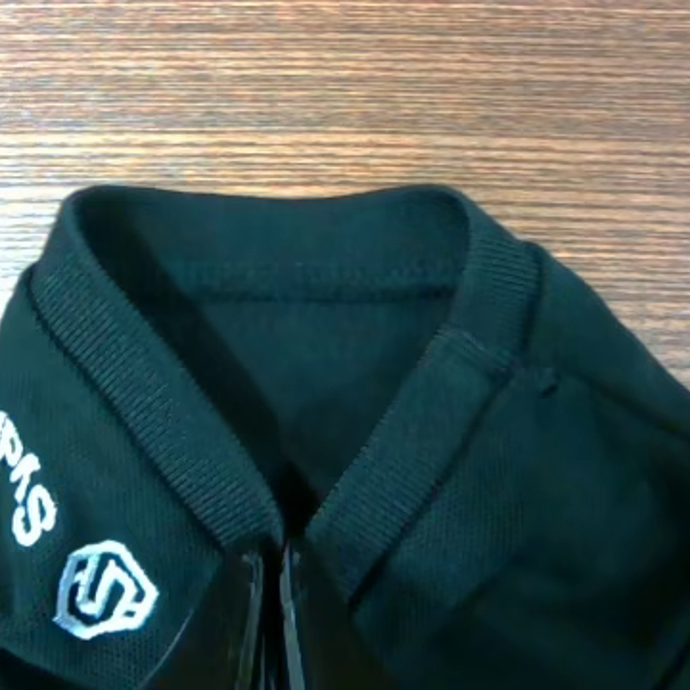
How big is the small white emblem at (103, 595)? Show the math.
Actual size ≈ 1.5 cm
Opposite edges: (93, 545), (111, 631)
Apparent size = √((111 − 93)² + (631 − 545)²) = 88 px
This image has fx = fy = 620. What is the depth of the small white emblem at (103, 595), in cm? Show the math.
Distance = focal length × actual size / apparent size = 620 × 1.5 / 88 = 10.6 cm
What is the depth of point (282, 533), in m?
0.101
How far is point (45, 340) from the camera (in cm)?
11.4
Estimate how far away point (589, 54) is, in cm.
14.1
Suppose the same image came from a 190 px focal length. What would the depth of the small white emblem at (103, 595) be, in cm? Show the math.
Distance = focal length × actual size / apparent size = 190 × 1.5 / 88 = 3.2 cm
